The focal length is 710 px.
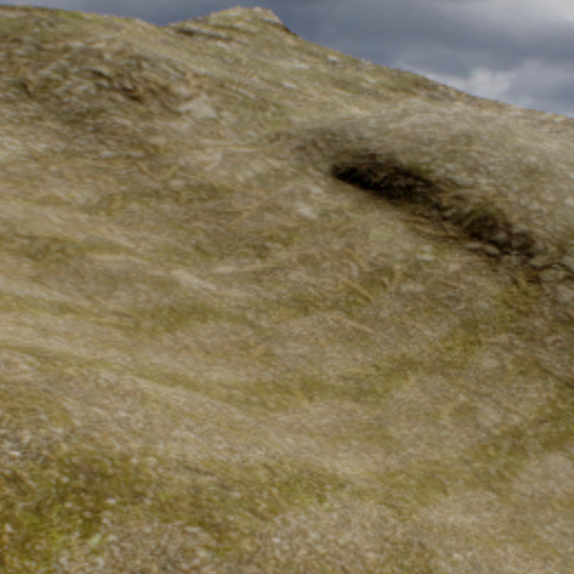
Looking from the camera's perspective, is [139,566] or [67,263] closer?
[139,566]

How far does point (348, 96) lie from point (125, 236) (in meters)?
26.8

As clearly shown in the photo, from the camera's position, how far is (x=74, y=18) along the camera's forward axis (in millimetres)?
37007

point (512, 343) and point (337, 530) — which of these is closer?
point (337, 530)

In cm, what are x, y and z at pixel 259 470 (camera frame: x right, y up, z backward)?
(-32, -225, -850)

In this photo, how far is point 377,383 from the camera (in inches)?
566

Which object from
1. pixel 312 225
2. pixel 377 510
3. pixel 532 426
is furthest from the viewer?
pixel 312 225

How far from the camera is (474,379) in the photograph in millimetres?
15603

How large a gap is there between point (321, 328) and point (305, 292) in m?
1.78

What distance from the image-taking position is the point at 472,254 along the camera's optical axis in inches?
802

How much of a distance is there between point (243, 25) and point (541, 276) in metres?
40.7

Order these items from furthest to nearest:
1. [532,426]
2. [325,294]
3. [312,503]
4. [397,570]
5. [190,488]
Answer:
[325,294], [532,426], [312,503], [397,570], [190,488]

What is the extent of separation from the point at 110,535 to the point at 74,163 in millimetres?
17196

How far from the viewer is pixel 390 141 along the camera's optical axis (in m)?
26.0

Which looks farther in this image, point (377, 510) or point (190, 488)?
point (377, 510)

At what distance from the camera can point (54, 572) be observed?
5649 millimetres

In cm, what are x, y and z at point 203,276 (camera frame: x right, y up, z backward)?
(-187, 14, -1710)

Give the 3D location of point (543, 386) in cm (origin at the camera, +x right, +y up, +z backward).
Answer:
(592, -229, -1567)

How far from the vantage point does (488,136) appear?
26332 millimetres

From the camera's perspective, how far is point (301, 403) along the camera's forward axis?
12.5m

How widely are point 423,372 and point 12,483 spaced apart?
35.0 feet

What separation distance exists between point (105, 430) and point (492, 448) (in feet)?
27.5

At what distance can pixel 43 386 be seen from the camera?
793 centimetres
